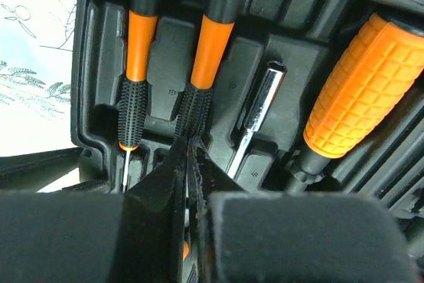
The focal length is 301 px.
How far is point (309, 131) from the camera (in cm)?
13.4
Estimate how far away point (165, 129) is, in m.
0.160
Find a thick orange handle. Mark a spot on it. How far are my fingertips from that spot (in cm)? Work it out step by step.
Where the fingertips would meet: at (187, 140), depth ≈ 14.9 cm
Thick orange handle: at (363, 91), depth ≈ 11.1 cm
Forward = object depth - fingertip depth = 11.1 - 14.9 = -3.8 cm
Right of the fingertips ≈ 6.6 cm
Down from the fingertips ≈ -2.3 cm
Straight-line distance = √(forward² + right² + down²) = √((-3.8)² + 6.6² + (-2.3)²) = 8.0 cm
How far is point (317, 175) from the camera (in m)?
0.146
